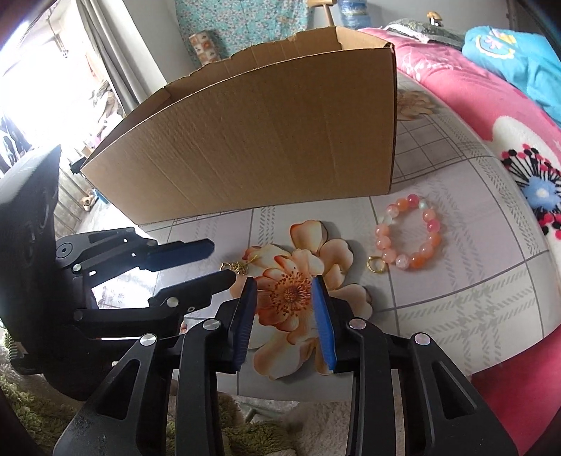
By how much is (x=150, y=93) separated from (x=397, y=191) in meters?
2.04

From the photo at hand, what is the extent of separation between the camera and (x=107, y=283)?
20.3cm

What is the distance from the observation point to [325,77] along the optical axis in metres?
0.09

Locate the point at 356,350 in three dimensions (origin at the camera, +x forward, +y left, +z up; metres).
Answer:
(0.066, -0.027, -0.045)

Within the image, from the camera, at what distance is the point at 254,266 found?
0.16 m

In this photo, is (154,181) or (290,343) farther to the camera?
(154,181)

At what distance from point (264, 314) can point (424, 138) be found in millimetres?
207

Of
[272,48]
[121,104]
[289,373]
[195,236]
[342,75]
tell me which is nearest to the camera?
[342,75]

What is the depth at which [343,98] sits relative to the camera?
0.311 ft

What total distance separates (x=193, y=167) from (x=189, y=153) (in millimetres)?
15

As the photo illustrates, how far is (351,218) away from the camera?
0.504 ft

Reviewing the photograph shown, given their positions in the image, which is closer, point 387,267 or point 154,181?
point 387,267

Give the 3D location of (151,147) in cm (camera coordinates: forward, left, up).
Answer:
(13.1, 9.5, 5.9)

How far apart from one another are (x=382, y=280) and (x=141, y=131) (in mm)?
189

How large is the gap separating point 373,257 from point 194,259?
128 mm

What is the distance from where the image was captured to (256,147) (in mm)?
130

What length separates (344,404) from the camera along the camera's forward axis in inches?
3.40

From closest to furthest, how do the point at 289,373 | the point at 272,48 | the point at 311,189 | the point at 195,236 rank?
1. the point at 289,373
2. the point at 311,189
3. the point at 195,236
4. the point at 272,48

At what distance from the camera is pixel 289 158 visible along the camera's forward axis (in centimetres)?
13.6

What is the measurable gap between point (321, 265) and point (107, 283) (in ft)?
0.85

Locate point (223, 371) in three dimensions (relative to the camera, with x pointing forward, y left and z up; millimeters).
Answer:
(65, 21, -52)

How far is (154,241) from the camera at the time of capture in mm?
140
